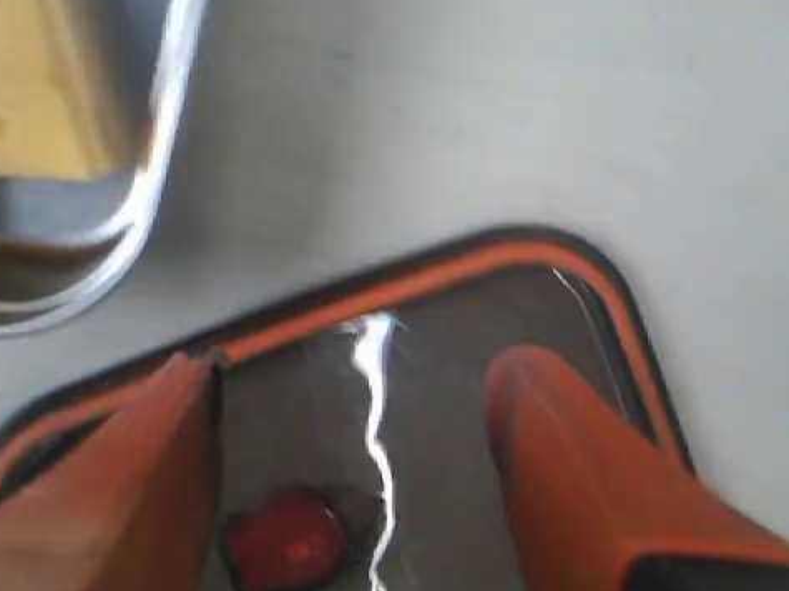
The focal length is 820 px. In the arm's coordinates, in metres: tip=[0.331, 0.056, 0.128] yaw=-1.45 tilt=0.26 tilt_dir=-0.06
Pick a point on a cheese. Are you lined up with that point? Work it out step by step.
Cheese: pixel (17, 102)
Spot straight below the gripper: (340, 242)
Gap right in the image ≈ -0.089 m
Gap up in the image ≈ 0.043 m
Image right, in the arm's axes = (cos(yaw), sin(yaw)) = (cos(-1.45), sin(-1.45)) = (0.121, -0.993)
Image up, in the arm's axes = (-sin(yaw), cos(yaw)) = (0.993, 0.121)
Move = gap right · image right + gap up · image up = -0.089 · (0.121, -0.993) + 0.043 · (0.993, 0.121) = (0.032, 0.094) m
Target = tip + move = (0.331, 0.056) + (0.032, 0.094) = (0.363, 0.150) m
Distance to move = √(0.032² + 0.094²) = 0.099 m
Lined up (within 0.02 m)? 0.099 ≥ 0.02, so no
